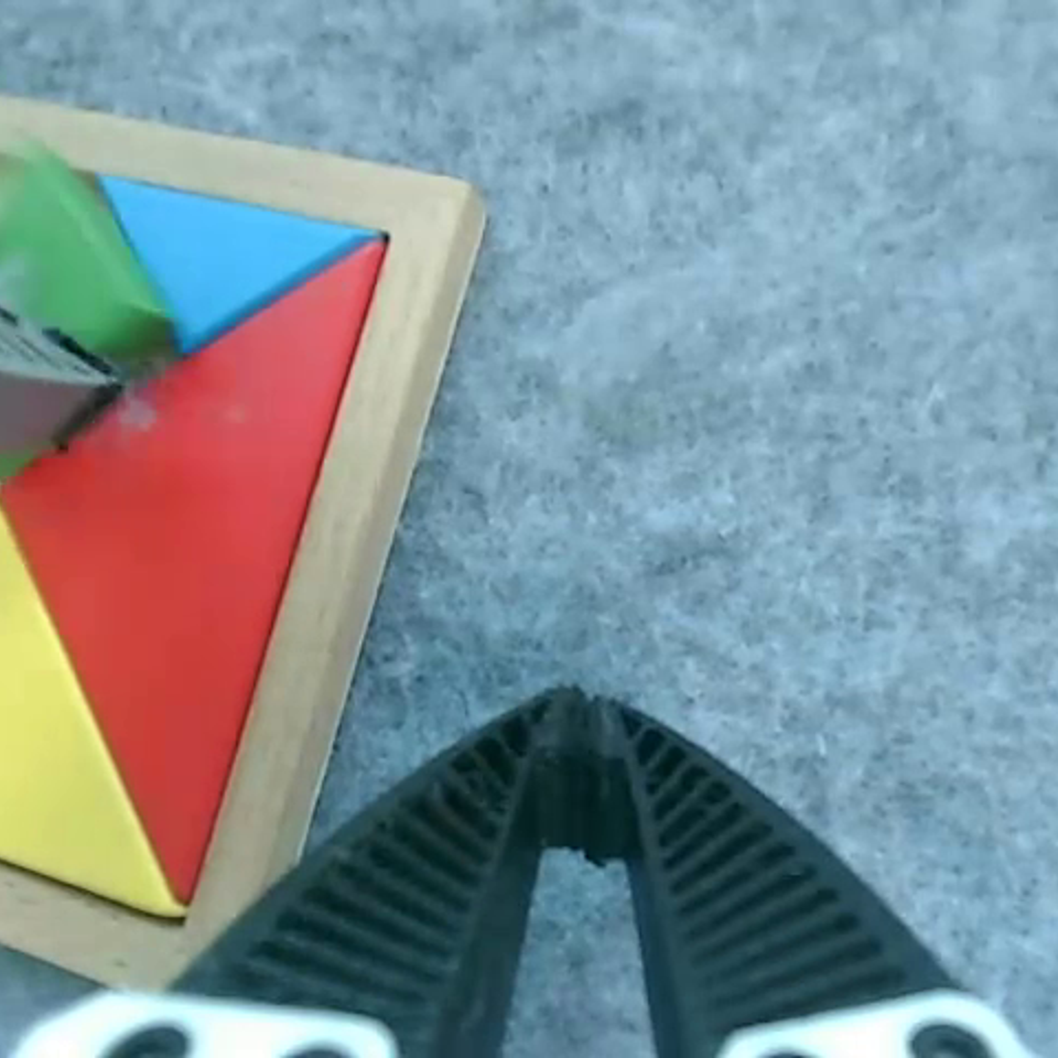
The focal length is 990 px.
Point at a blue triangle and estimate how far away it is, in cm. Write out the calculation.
Pixel: (219, 258)
Endpoints: (211, 341), (238, 202)
Size in the image = sqrt((238 - 211)^2 + (341 - 202)^2) = 142 px
Actual size ≈ 2.1 cm
Depth = focal length * actual size / size in the image = 990 * 2.1 / 142 = 14.6 cm
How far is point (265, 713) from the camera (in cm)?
13.4
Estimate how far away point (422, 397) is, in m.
0.140
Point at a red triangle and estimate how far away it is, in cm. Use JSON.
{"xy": [155, 530], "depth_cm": 13.9}
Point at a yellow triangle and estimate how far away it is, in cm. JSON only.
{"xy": [18, 781], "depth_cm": 13.7}
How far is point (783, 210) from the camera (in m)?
0.142
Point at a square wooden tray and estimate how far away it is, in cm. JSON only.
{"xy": [430, 214], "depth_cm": 14.1}
